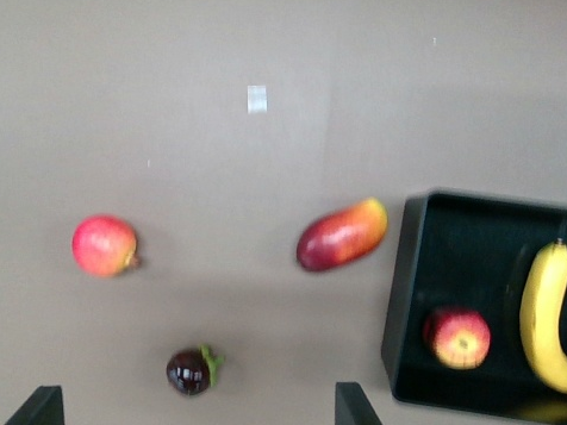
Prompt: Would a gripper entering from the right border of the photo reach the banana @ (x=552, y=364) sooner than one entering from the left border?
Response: yes

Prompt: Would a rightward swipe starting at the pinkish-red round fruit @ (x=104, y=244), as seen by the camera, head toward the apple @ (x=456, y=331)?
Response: yes

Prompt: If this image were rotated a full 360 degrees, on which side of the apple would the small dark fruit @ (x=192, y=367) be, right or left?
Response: left

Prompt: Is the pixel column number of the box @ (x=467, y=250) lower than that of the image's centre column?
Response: no

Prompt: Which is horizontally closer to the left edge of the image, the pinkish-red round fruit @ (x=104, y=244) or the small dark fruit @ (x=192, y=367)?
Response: the pinkish-red round fruit

